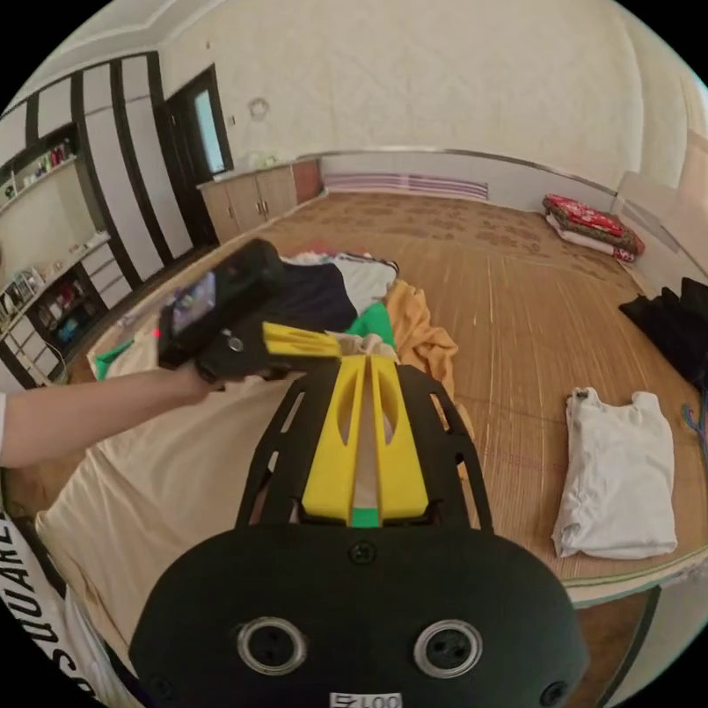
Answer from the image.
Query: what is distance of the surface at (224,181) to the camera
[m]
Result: 1.62 metres
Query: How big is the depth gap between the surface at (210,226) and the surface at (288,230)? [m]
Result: 1.40 metres
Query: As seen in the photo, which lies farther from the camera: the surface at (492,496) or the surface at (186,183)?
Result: The surface at (186,183)
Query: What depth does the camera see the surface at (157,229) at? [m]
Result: 2.13 metres
